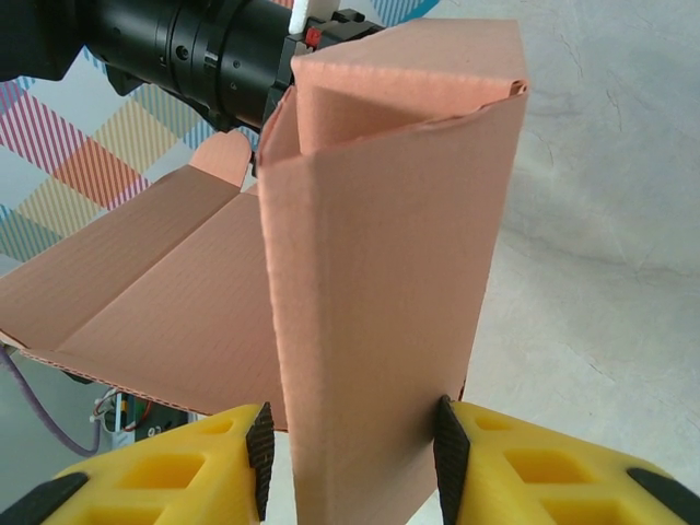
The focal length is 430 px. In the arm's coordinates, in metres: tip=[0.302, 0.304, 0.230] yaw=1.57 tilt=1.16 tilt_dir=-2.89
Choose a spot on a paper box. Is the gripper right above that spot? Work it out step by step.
Paper box: pixel (383, 284)
Where the gripper would land: (538, 519)
Error right in the image ≈ 0.025 m (as if seen from straight overhead; perspective puts the point's pixel left of the landing spot)
Error up in the image ≈ 0.008 m
Image right, in the arm's axes = (cos(yaw), sin(yaw)) = (cos(1.57), sin(1.57)) = (0.001, 1.000)
Image up, in the arm's axes = (-sin(yaw), cos(yaw)) = (-1.000, 0.001)
Move = error right × image right + error up × image up = 0.025 × (0.001, 1.000) + 0.008 × (-1.000, 0.001) = (-0.008, 0.025) m
Goal = tip + move = (0.302, 0.304) + (-0.008, 0.025) = (0.294, 0.329) m
Length of the move = √((-0.008)² + 0.025²) = 0.026 m
Lined up (within 0.02 m)? 0.026 ≥ 0.02, so no
